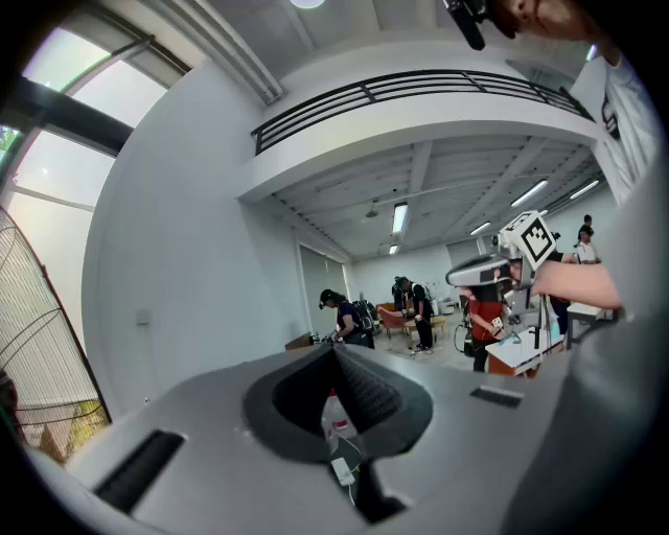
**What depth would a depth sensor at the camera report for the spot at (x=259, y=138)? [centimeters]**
The depth is 159 centimetres.

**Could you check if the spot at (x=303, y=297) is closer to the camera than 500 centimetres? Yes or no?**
Yes

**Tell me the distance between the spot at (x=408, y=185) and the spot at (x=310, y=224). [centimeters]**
My estimate is 172 centimetres.

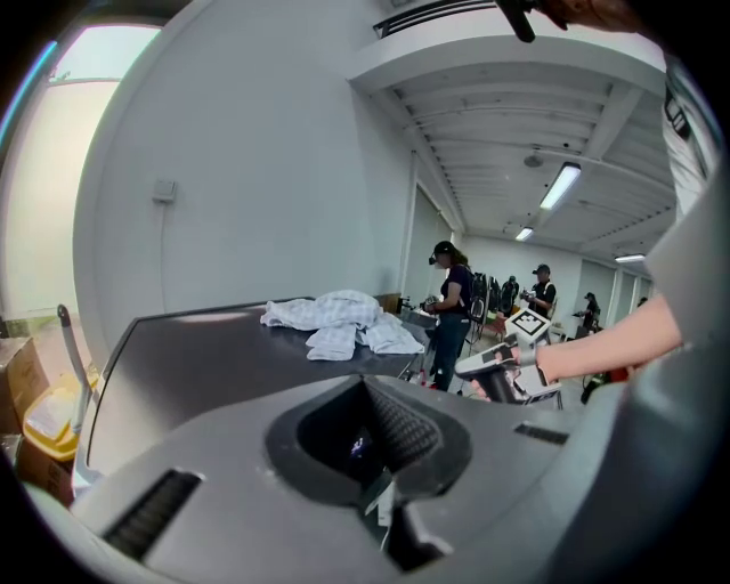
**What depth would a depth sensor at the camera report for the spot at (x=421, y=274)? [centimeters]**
The depth is 273 centimetres.

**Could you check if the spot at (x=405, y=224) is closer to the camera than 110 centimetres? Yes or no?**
No

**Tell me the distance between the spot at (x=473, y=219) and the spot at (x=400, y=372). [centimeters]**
My estimate is 462 centimetres.

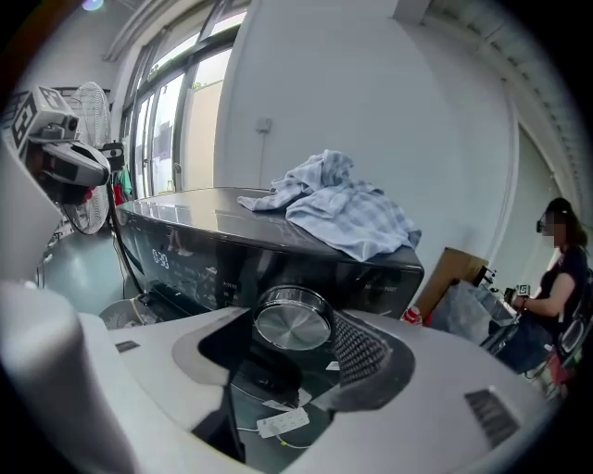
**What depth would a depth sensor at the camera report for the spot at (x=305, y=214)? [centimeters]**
The depth is 14 centimetres.

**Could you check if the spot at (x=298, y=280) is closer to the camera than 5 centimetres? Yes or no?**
No

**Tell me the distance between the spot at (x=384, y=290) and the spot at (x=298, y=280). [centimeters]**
My estimate is 7 centimetres.

